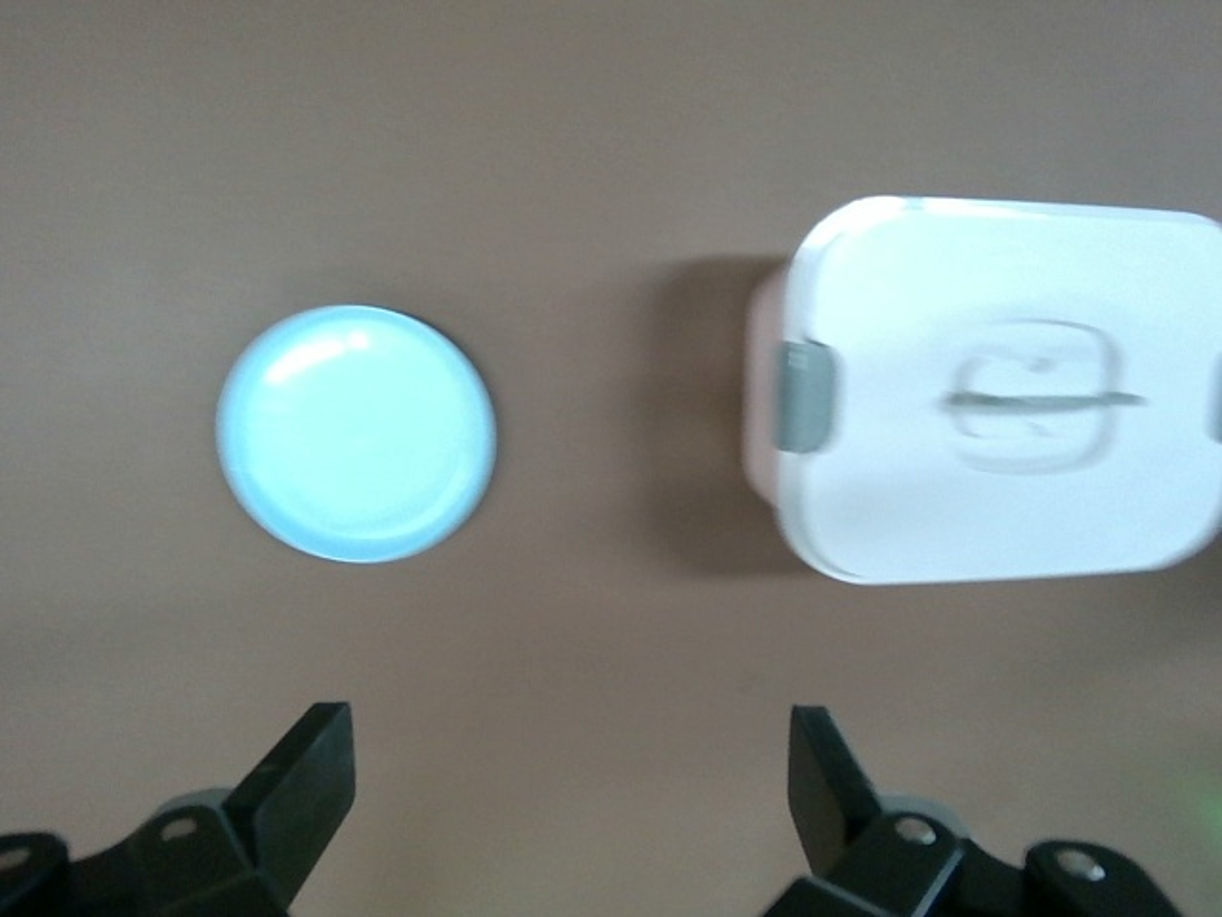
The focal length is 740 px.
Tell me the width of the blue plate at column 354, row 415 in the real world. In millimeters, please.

approx. 194 millimeters

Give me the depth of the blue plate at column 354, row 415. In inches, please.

approx. 21.1 inches

